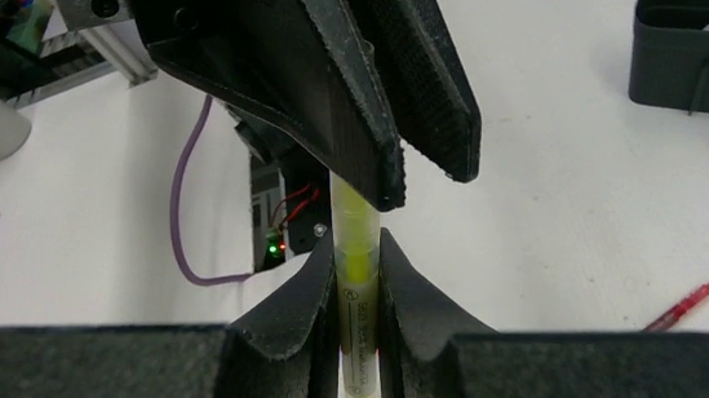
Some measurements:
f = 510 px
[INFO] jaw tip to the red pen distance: 33 cm
